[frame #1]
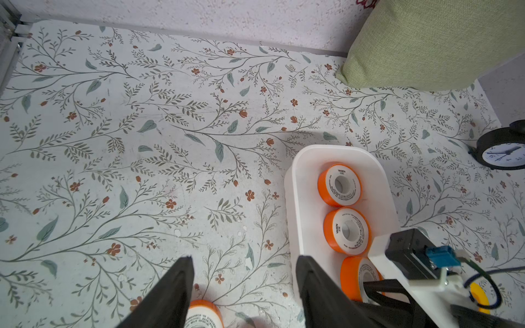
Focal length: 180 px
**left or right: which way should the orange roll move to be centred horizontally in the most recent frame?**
left

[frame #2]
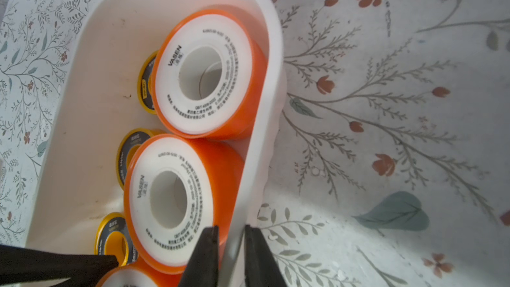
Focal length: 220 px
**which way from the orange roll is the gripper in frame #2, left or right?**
right

